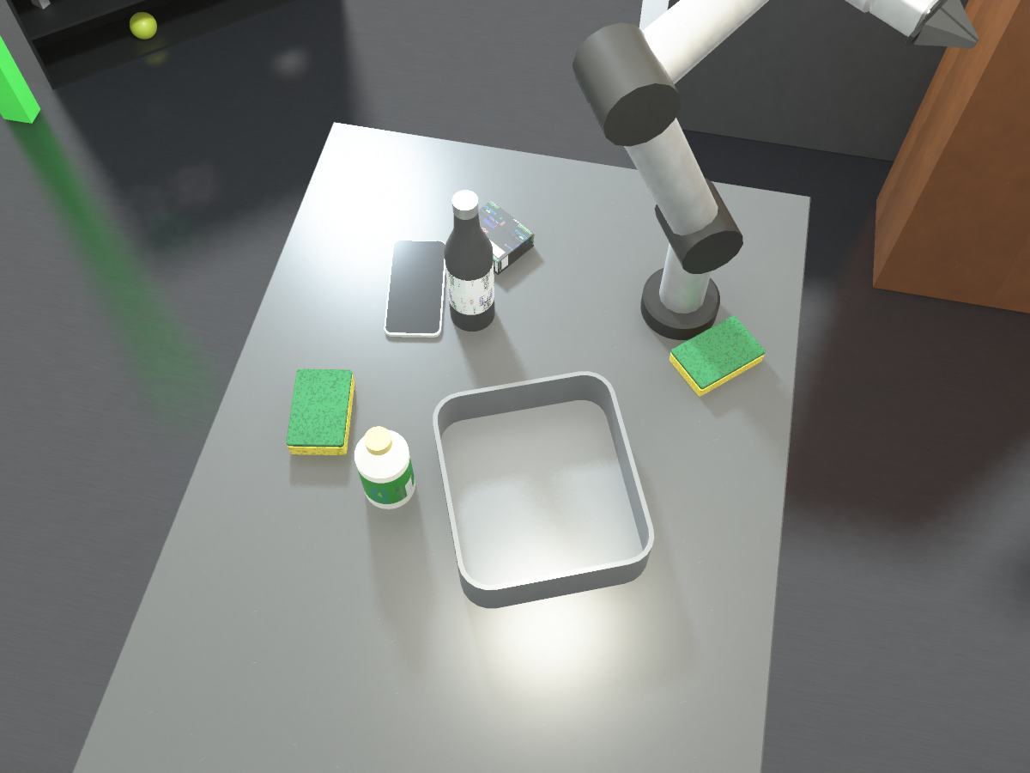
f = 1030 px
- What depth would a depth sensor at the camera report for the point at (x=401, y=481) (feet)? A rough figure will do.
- The estimated depth of the point at (x=401, y=481) from the camera is 4ft.
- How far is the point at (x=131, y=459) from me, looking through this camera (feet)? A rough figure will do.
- Looking through the camera, the point at (x=131, y=459) is about 7ft away.
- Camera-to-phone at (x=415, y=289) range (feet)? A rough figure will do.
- Seen from the camera, the phone at (x=415, y=289) lies at a depth of 5ft.
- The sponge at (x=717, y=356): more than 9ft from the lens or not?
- No
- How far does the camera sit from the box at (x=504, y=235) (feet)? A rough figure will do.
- In this image, the depth of the box at (x=504, y=235) is roughly 5ft.
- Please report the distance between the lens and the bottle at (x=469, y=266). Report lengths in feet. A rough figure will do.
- From the viewpoint of this photo, the bottle at (x=469, y=266) is 4ft away.
